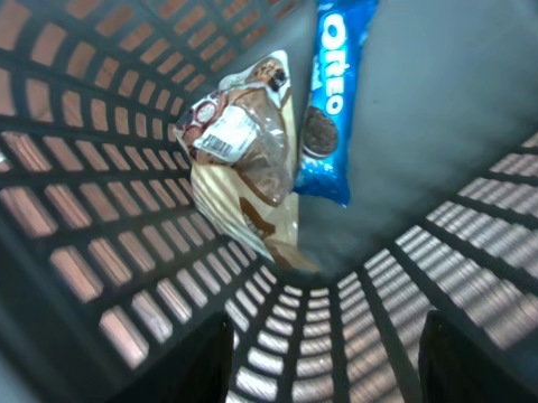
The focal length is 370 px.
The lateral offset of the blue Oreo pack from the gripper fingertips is eleven millimetres right.
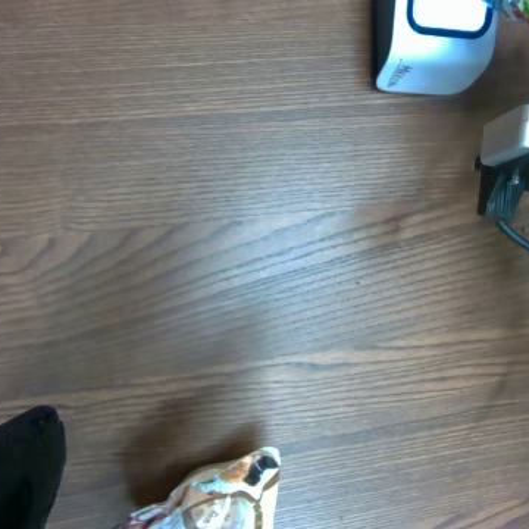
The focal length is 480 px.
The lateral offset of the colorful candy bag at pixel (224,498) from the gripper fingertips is sixty-one millimetres left.
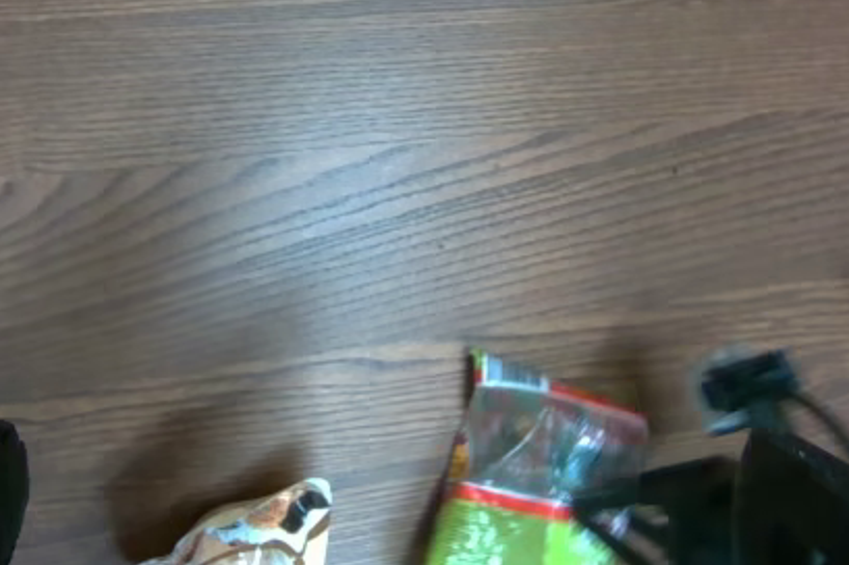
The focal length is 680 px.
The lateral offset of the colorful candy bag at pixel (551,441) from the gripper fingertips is one hundred ten millimetres right.
